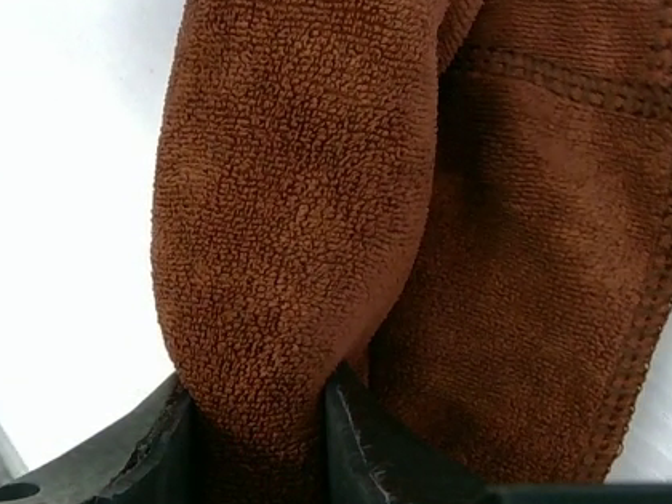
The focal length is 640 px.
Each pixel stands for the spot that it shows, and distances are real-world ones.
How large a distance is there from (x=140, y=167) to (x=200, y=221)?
12.2 centimetres

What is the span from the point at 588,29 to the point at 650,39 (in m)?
0.01

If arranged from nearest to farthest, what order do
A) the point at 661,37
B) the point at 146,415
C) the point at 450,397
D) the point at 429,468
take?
1. the point at 429,468
2. the point at 146,415
3. the point at 661,37
4. the point at 450,397

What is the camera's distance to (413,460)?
3.34 inches

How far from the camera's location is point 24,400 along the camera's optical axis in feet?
0.85

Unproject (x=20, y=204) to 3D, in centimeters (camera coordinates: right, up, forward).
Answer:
(-13.5, 2.1, 26.1)

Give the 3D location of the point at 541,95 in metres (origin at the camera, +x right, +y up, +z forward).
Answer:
(0.049, 0.037, 0.157)

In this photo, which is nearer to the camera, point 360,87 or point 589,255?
point 360,87

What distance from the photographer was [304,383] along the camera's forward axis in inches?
4.47

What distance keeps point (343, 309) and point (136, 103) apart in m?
0.15

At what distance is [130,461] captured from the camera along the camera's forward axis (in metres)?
0.08

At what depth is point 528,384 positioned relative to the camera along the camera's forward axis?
15.7 cm

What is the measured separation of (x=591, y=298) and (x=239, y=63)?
9.4 cm

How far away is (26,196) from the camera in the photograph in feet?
0.85

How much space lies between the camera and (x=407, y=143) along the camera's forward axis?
0.12 metres

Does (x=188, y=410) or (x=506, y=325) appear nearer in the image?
(x=188, y=410)

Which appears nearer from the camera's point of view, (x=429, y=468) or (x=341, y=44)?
(x=429, y=468)

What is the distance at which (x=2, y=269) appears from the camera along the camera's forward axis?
268 millimetres

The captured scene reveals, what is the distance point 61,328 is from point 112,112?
3.49 inches

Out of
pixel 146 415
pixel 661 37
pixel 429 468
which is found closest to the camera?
pixel 429 468

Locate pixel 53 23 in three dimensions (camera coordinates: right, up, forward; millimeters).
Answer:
(-113, 92, 250)

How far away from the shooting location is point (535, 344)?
156mm

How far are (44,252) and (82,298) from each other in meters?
0.03
